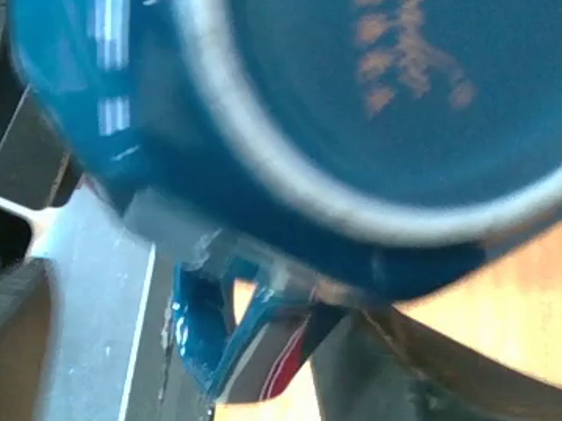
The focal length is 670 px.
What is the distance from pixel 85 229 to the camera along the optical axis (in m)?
0.767

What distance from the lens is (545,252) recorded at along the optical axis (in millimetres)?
294

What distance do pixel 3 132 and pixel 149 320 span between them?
0.383 m

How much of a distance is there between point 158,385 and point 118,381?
0.078 meters

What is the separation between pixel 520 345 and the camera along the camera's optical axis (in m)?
0.097

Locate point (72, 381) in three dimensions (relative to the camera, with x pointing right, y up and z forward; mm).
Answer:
(-208, -170, 652)

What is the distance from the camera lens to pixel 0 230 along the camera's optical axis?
229 mm

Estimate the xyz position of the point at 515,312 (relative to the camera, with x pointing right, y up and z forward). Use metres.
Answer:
(0.096, -0.042, 0.296)

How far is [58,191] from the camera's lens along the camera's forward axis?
20.5cm

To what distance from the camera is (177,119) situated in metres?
0.067

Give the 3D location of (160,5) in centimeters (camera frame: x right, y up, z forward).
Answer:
(-1.2, 2.0, 6.4)

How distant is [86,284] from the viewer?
70.2cm

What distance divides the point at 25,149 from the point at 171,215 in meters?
0.136

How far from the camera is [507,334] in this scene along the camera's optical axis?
3.97 inches

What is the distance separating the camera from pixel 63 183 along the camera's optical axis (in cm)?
20.3
